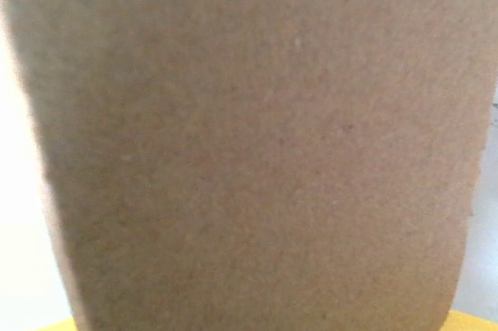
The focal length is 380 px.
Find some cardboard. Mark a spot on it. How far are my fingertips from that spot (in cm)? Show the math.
Where the fingertips would meet: at (283, 312), depth ≈ 9.3 cm
Cardboard: at (260, 105), depth ≈ 4.6 cm
Ahead = object depth - fingertip depth = 4.6 - 9.3 = -4.7 cm
Right of the fingertips ≈ -0.3 cm
Down from the fingertips ≈ -4.3 cm
Straight-line distance = √(ahead² + right² + down²) = √((-4.7)² + (-0.3)² + (-4.3)²) = 6.4 cm
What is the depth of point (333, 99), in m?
0.048
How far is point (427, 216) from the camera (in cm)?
5.9
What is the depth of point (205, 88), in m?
0.044
